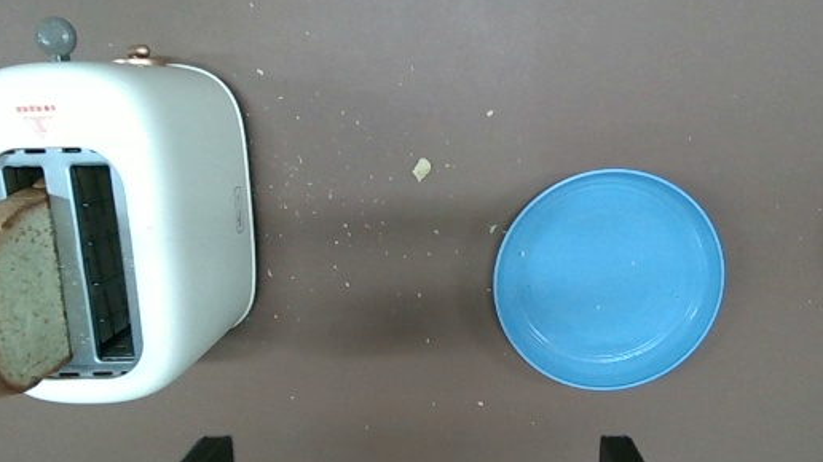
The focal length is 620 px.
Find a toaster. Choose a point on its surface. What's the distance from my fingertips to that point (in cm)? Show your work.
Where the fingertips would meet: at (419, 449), depth ≈ 16.4 cm
Toaster: at (136, 144), depth ≈ 37.4 cm
Ahead = object depth - fingertip depth = 37.4 - 16.4 = 21.0 cm
Right of the fingertips ≈ -18.6 cm
Down from the fingertips ≈ -10.6 cm
Distance = √(ahead² + right² + down²) = √(21.0² + (-18.6)² + (-10.6)²) = 30.0 cm
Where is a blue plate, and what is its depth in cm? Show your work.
Pixel: (606, 287)
Opposite edges: (495, 279), (723, 279)
Apparent span = 723 - 495 = 228 px
True span ≈ 19.7 cm
Depth = focal length × true span / apparent span = 620 × 19.7 / 228 = 53.6 cm
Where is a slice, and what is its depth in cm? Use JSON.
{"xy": [3, 316], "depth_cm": 33.9}
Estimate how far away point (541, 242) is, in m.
0.54
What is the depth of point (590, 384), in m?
0.56
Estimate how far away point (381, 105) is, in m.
0.53
